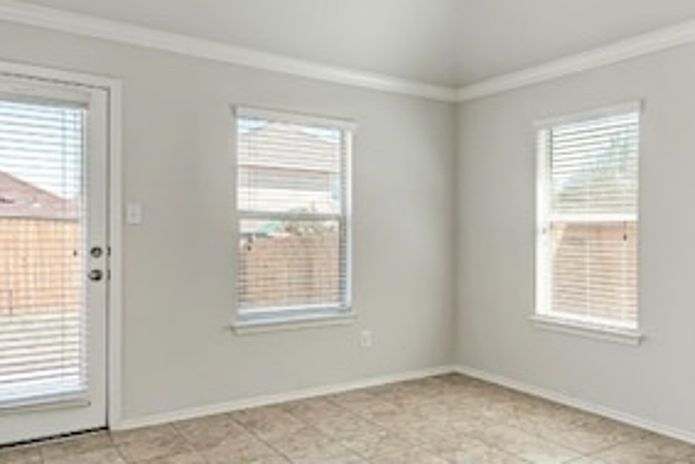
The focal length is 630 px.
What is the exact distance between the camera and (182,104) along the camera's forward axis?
171 inches

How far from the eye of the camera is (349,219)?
196 inches

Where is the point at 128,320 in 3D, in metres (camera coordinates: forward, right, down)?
(4.21, -1.30, 0.54)

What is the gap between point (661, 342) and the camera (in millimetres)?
3677

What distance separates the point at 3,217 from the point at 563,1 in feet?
11.8

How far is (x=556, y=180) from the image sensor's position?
452 centimetres

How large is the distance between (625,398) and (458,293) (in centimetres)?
181

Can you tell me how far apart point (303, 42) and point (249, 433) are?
2.63 meters

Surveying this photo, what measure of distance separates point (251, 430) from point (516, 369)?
204 cm

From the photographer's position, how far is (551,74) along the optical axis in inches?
175

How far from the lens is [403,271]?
5.20 meters

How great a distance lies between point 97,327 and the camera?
13.5 ft

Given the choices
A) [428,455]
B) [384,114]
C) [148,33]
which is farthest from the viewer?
[384,114]

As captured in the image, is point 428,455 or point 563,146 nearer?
point 428,455

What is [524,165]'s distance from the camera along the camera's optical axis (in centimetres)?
471

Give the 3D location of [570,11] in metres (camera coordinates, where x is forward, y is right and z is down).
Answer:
(3.94, 1.49, -1.45)

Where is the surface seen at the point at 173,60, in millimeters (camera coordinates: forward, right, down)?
(4311, -1069, -1118)

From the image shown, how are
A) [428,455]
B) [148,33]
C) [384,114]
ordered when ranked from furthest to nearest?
[384,114] > [148,33] > [428,455]

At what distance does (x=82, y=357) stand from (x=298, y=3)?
2.58 m

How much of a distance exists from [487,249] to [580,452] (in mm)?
2009

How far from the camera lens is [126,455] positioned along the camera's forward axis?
3.74 metres

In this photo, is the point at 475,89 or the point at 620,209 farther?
the point at 475,89

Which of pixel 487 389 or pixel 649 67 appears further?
pixel 487 389
